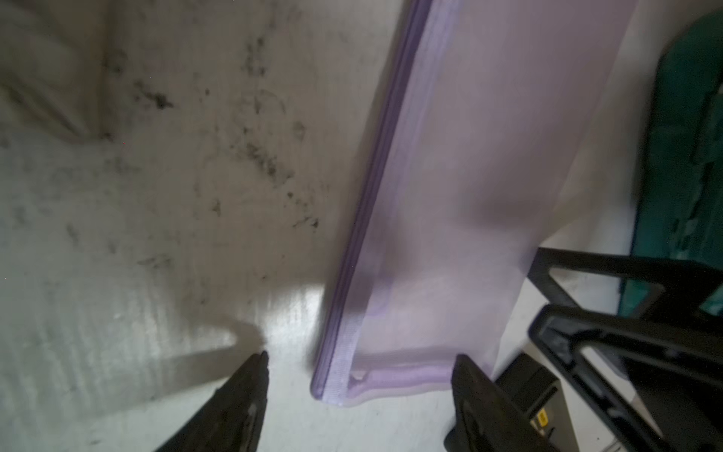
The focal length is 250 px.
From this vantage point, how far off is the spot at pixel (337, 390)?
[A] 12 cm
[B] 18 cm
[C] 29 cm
[A] 12 cm
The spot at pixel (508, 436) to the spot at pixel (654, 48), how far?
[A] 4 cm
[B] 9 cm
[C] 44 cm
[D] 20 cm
[D] 20 cm
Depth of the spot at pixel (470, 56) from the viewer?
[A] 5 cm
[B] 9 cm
[B] 9 cm
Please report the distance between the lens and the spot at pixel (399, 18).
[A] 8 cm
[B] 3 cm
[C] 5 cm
[A] 8 cm
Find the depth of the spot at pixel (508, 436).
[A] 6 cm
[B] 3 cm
[A] 6 cm
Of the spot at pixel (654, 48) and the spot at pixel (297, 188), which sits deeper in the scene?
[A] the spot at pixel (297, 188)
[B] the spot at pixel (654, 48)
[B] the spot at pixel (654, 48)
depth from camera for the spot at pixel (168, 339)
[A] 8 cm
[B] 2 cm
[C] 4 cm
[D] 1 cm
[A] 8 cm
